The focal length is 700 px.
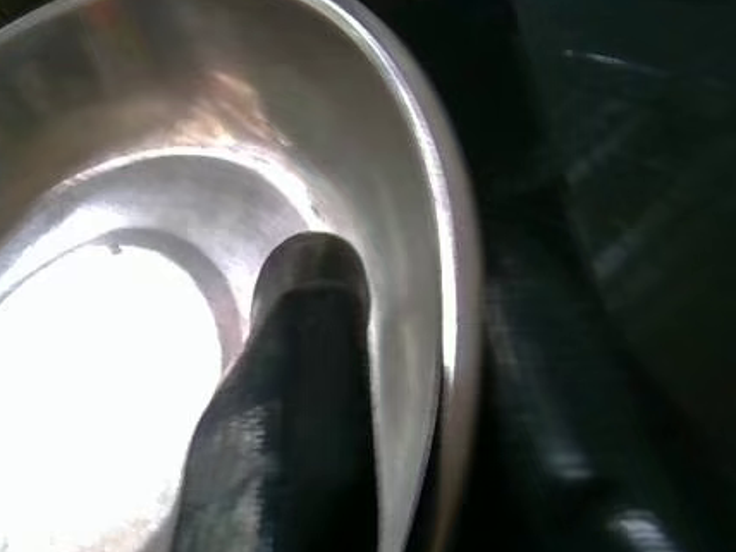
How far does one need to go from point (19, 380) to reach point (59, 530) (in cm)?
4.5

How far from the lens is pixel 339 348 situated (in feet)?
0.236

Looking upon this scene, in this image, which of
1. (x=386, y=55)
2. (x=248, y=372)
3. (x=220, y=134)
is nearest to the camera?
(x=248, y=372)

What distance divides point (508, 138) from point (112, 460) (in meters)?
0.109

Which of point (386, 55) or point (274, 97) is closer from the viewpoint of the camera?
point (386, 55)

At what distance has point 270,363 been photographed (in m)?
0.069

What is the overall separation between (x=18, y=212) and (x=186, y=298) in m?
0.071

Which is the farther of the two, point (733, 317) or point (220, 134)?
point (220, 134)

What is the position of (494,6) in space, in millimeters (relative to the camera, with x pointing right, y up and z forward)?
(36, 78, 197)

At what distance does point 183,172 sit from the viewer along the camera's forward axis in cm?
16.5

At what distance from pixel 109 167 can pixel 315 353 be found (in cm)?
13.1

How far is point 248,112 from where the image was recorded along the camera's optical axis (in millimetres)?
152

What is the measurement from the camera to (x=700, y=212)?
12.8 cm

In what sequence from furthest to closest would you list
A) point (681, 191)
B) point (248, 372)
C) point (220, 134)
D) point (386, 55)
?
point (220, 134), point (681, 191), point (386, 55), point (248, 372)

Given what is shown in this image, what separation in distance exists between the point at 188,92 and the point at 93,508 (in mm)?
95

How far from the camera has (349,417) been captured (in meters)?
0.066

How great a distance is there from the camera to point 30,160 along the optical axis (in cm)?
17.9

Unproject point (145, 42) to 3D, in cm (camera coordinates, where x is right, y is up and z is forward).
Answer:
(-5.3, 5.6, 15.4)

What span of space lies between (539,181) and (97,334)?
0.346 ft

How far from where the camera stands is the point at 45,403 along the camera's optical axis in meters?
0.151

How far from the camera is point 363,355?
74 mm

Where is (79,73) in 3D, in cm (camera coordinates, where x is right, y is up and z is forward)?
(-7.5, 5.3, 16.6)

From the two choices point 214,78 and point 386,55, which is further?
point 214,78
